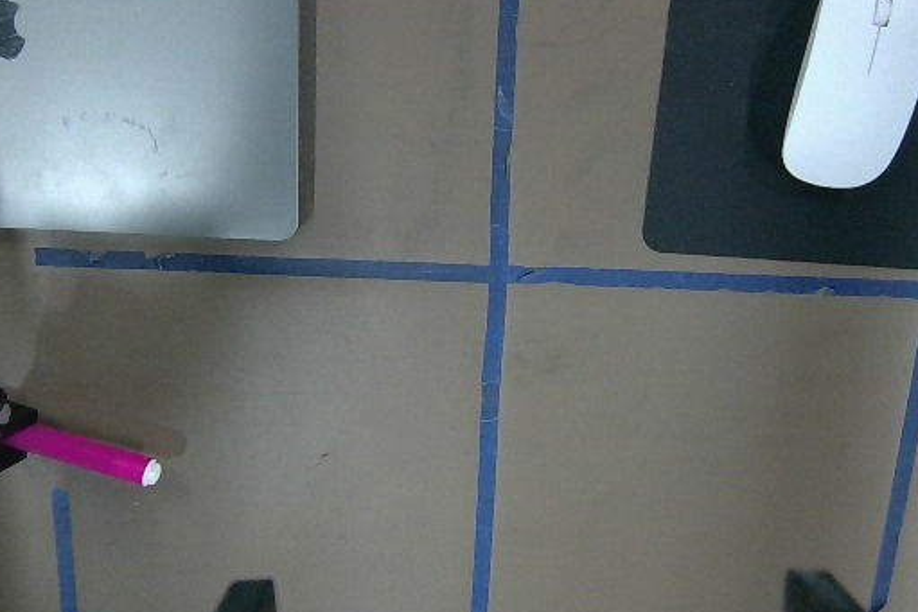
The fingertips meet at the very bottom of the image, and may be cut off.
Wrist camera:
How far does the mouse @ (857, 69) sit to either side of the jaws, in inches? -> Right by 7.0 in
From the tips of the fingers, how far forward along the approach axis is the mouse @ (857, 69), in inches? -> 10.0 in
